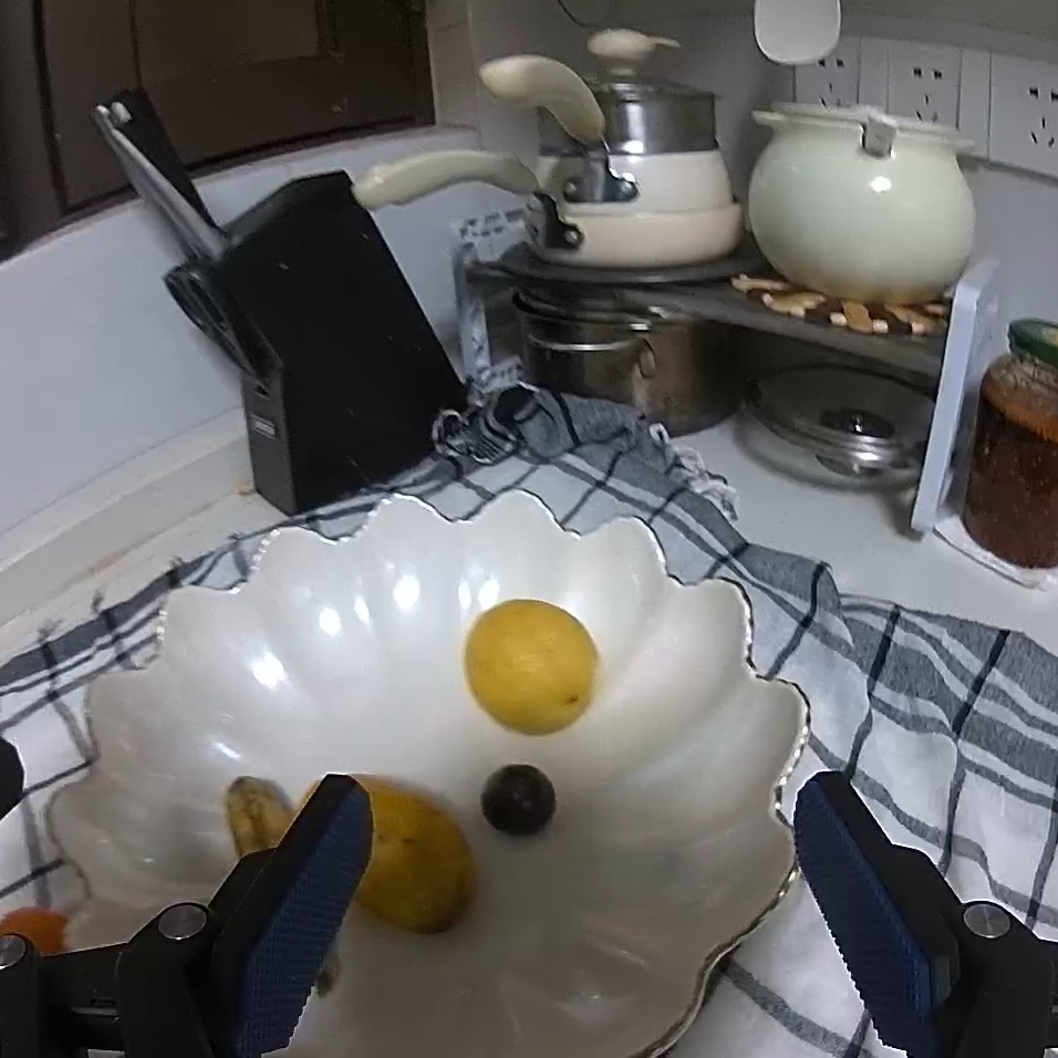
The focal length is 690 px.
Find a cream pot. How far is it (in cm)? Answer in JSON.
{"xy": [858, 193], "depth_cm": 33.8}
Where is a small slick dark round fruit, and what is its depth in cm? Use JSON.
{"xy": [519, 797], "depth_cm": 25.3}
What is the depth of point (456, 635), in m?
0.34
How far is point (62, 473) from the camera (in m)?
0.40
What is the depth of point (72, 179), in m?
0.34
